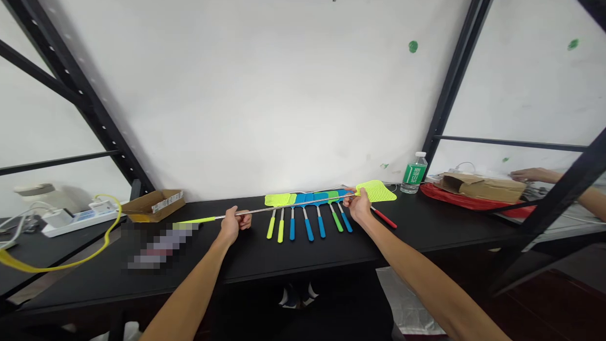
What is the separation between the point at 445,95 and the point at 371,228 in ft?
2.23

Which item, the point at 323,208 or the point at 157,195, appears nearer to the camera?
the point at 323,208

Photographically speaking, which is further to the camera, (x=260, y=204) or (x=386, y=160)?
(x=386, y=160)

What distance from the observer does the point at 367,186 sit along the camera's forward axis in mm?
496

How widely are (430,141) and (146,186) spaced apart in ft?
3.82

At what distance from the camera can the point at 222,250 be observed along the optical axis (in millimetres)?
354

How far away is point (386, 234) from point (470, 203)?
15.90 inches

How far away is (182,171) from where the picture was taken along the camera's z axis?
61.7cm

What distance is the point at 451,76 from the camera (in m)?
0.52

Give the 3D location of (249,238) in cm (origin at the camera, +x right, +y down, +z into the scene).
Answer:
(-14.4, 24.5, 42.9)

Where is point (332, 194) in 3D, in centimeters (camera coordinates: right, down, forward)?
(12.4, 13.4, 64.2)

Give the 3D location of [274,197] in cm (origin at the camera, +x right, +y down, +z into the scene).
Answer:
(-12.0, 15.1, 65.9)

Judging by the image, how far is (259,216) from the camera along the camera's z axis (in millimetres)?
518

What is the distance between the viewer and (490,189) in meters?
0.47

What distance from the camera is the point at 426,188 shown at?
0.63 meters

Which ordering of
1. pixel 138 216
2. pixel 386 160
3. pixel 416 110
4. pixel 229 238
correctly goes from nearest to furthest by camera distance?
pixel 229 238 < pixel 138 216 < pixel 416 110 < pixel 386 160

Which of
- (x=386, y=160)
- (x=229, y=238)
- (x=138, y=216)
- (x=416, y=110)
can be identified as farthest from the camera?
(x=386, y=160)

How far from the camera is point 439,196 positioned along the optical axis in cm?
58.4

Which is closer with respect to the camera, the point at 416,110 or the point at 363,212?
the point at 363,212

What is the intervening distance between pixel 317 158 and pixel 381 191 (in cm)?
30.0

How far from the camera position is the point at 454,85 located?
527mm

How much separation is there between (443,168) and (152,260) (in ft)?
4.30

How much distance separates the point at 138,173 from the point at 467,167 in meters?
1.33
